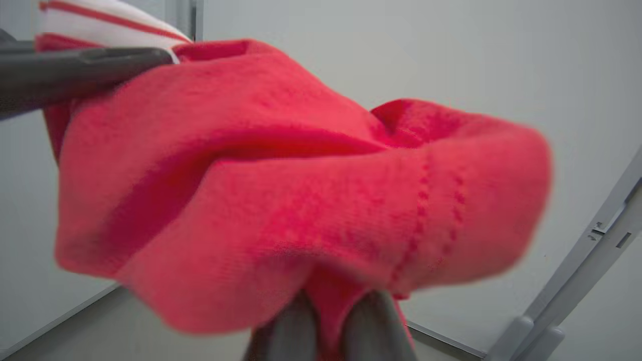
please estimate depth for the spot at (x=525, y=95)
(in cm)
42.2
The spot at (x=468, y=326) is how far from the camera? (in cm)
59.7
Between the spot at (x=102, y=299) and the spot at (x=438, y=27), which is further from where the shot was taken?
spot at (x=102, y=299)
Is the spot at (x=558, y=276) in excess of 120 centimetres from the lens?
nope
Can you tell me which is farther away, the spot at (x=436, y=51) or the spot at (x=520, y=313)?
spot at (x=520, y=313)
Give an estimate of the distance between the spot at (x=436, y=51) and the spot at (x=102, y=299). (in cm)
97.8
